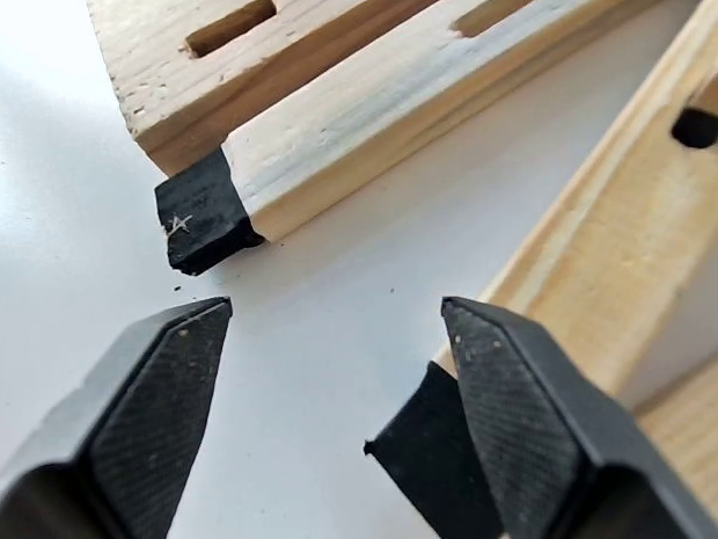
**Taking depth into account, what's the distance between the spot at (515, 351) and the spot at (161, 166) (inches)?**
Around 5.2 inches, point to point.

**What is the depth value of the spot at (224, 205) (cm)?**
Looks like 11.3 centimeters.

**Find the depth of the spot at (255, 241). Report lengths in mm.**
Approximately 119 millimeters.

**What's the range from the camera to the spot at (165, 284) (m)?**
The depth is 0.128 meters.

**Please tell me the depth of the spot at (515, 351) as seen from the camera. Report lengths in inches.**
Around 2.6 inches.

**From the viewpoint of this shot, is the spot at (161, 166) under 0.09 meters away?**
Nope.

